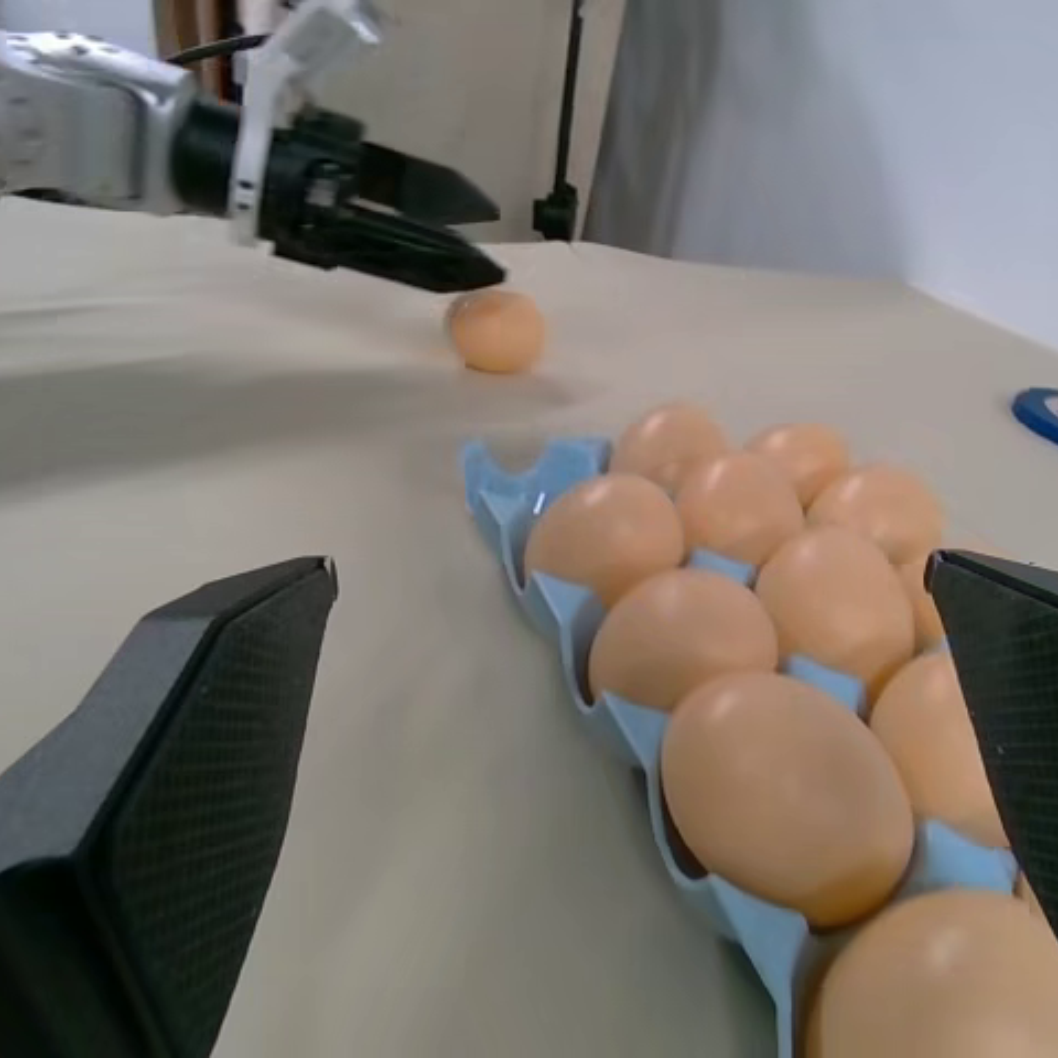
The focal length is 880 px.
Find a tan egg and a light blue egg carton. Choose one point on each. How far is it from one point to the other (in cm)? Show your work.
Tan egg: at (785, 794), depth ≈ 15.4 cm
Light blue egg carton: at (505, 501), depth ≈ 26.7 cm
Difference across the image ≈ 8.2 cm
Depth difference = 26.7 - 15.4 = 11.3 cm
Straight-line distance = √(difference across the image² + depth difference²) = √(8.2² + 11.3²) = 14.0 cm
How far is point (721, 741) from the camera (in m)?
0.16
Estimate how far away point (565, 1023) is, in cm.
15.4
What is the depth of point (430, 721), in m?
0.22
